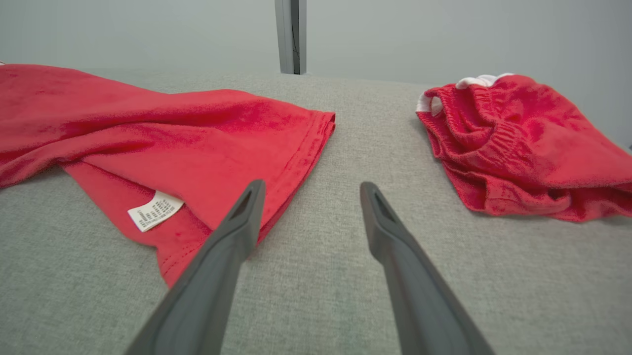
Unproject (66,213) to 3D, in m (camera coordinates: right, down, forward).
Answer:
(-0.171, 0.027, 0.160)

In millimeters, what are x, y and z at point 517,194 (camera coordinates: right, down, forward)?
(130, 12, 152)

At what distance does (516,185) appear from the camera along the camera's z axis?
0.157 metres

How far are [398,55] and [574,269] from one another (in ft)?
1.876

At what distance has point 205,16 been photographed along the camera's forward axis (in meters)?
0.577

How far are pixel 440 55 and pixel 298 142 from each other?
1.836ft

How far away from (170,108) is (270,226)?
14.0 cm

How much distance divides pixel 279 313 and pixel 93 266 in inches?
4.47

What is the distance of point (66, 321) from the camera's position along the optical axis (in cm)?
11.7

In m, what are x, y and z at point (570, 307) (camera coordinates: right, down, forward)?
(0.141, 0.074, 0.125)

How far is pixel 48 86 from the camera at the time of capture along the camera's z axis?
0.788 ft

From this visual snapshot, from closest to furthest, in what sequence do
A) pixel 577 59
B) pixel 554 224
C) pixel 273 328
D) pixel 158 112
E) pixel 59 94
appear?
pixel 273 328, pixel 554 224, pixel 158 112, pixel 59 94, pixel 577 59

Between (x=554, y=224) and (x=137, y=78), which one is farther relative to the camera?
(x=137, y=78)

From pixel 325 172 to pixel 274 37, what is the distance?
53.9cm

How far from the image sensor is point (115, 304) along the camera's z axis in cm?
12.3

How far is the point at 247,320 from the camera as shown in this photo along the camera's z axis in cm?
11.9

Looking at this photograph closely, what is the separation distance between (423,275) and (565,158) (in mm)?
170

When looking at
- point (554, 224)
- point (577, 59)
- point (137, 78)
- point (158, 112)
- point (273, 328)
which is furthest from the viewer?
point (577, 59)

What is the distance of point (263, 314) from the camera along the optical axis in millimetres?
121

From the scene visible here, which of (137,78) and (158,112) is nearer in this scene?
(158,112)

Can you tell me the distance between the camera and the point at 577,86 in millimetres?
571

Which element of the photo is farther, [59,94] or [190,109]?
[59,94]

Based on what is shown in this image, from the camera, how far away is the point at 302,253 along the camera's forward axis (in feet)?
0.469
